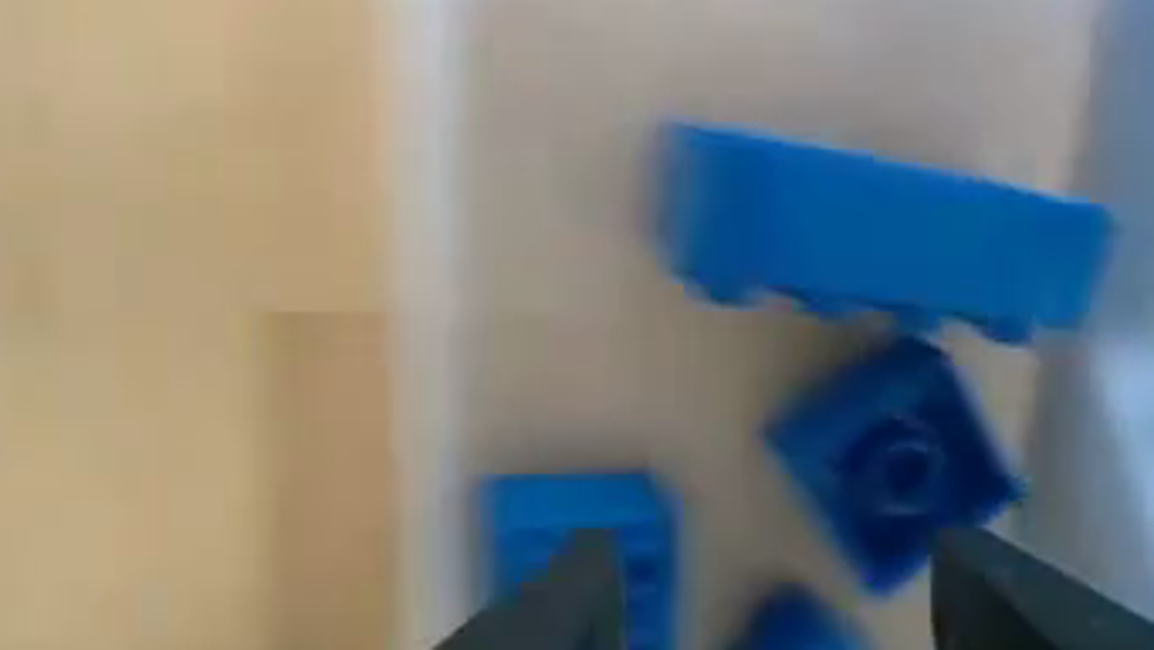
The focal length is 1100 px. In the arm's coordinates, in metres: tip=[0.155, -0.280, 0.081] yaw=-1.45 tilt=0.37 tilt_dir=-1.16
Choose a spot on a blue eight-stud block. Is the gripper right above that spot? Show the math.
Blue eight-stud block: at (539, 502)
Going straight down, the gripper lands at: (551, 385)
Error right in the image ≈ -0.005 m
Error up in the image ≈ -0.018 m
Image right, in the arm's axes = (cos(yaw), sin(yaw)) = (cos(-1.45), sin(-1.45)) = (0.121, -0.993)
Image up, in the arm's axes = (-sin(yaw), cos(yaw)) = (0.993, 0.121)
Move = error right × image right + error up × image up = -0.005 × (0.121, -0.993) + (-0.018) × (0.993, 0.121) = (-0.018, 0.003) m
Target = tip + move = (0.155, -0.280) + (-0.018, 0.003) = (0.137, -0.277) m
Length of the move = √((-0.018)² + 0.003²) = 0.018 m
Lined up (within 0.02 m)? 0.018 < 0.02, so yes
